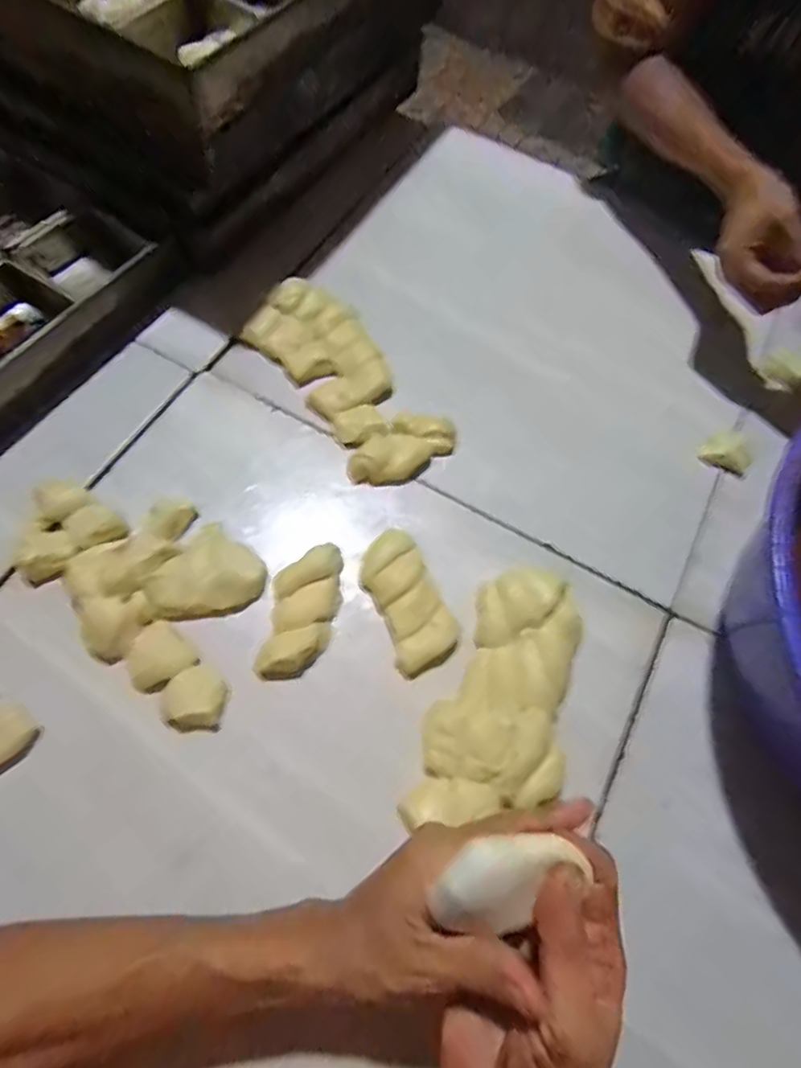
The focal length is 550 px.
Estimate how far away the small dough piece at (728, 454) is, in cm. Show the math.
Endpoints: (697, 456), (751, 456)
Physical size ≈ 5.3 cm
Size in the image = 751 - 697 = 54 px
Depth = focal length * physical size / size in the image = 550 * 5.3 / 54 = 54.0 cm
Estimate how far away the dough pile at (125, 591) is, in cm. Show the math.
Endpoints: (29, 519), (229, 698)
Physical size ≈ 21.8 cm
Size in the image = sqrt((229 - 29)^2 + (698 - 519)^2) = 268 px
Depth = focal length * physical size / size in the image = 550 * 21.8 / 268 = 44.7 cm
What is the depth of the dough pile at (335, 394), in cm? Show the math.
Endpoints: (267, 297), (422, 472)
Physical size ≈ 23.1 cm
Size in the image = sqrt((422 - 267)^2 + (472 - 297)^2) = 234 px
Depth = focal length * physical size / size in the image = 550 * 23.1 / 234 = 54.3 cm
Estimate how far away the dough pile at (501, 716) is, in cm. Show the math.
Endpoints: (534, 568), (456, 826)
Physical size ≈ 21.2 cm
Size in the image = sqrt((534 - 456)^2 + (826 - 568)^2) = 270 px
Depth = focal length * physical size / size in the image = 550 * 21.2 / 270 = 43.2 cm
